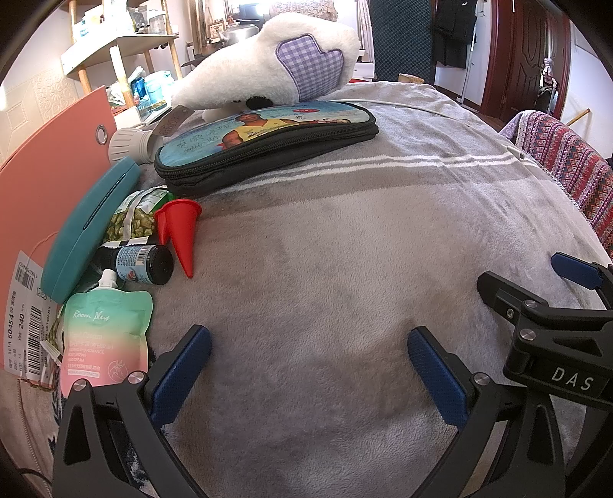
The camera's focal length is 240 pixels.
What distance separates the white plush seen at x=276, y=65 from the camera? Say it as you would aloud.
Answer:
Two hundred seventy-eight millimetres
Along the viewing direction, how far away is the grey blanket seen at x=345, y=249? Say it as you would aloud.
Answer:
One hundred seventy-six millimetres
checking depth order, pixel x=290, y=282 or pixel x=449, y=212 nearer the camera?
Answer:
Pixel x=290, y=282
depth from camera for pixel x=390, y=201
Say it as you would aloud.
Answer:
Two hundred six millimetres
